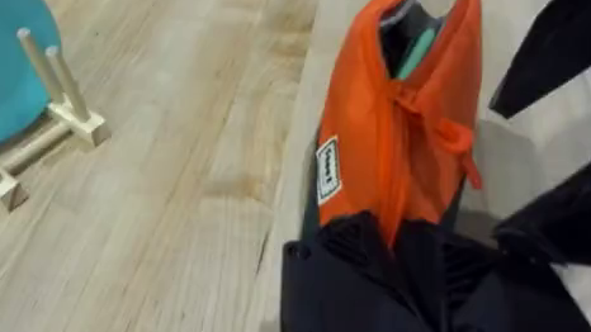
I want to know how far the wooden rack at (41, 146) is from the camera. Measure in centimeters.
Around 29.8 cm.

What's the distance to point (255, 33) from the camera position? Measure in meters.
That's 0.400 m.

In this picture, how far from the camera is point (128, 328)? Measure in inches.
9.2 in from the camera.

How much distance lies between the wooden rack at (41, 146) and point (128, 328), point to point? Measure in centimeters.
The distance is about 14.3 cm.

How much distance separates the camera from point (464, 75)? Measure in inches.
9.6 in from the camera.

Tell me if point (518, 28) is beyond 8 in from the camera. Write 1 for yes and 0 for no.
1

